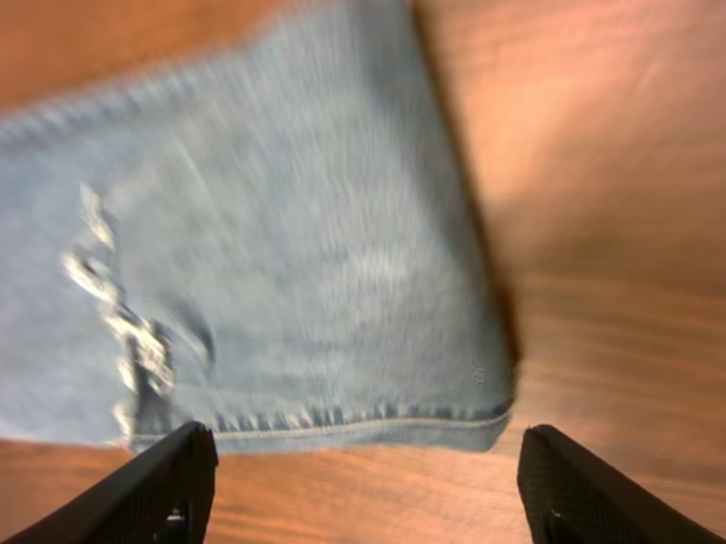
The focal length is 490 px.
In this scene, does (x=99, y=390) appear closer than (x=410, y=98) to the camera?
No

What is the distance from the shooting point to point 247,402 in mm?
277

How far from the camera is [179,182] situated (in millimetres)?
269

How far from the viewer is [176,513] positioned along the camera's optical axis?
0.080 metres

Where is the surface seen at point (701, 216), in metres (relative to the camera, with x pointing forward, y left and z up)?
(0.178, -0.124, 0.020)

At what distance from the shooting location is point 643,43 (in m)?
0.172

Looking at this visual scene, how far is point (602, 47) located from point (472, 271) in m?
0.096

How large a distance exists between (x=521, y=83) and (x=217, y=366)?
0.214 m

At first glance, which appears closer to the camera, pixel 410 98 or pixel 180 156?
pixel 410 98

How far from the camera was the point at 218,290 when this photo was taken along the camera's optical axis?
27.3cm

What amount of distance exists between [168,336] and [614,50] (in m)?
0.269

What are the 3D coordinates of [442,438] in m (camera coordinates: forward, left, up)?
(0.232, -0.038, -0.079)

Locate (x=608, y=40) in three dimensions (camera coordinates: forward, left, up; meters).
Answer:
(0.176, -0.089, 0.084)

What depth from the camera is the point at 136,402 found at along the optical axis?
0.321 metres

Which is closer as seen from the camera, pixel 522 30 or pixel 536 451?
pixel 536 451

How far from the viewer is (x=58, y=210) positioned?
0.313 metres

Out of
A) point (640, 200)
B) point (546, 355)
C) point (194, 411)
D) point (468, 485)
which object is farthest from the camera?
point (194, 411)

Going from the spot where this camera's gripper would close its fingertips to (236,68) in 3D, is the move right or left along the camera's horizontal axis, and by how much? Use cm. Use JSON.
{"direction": "left", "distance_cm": 6.2}

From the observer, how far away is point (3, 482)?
0.421m

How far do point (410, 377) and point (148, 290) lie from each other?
172mm

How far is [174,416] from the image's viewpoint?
1.005ft

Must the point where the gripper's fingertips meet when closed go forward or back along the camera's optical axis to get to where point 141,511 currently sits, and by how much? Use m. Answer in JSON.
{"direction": "back", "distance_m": 0.028}

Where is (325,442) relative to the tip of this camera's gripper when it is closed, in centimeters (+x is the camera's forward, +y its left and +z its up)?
(16.6, 2.0, -5.6)

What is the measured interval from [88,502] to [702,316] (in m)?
0.206

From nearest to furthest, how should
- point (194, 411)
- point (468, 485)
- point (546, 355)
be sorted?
1. point (546, 355)
2. point (468, 485)
3. point (194, 411)

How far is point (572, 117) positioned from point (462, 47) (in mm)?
52

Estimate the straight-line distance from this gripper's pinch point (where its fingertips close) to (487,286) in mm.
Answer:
129
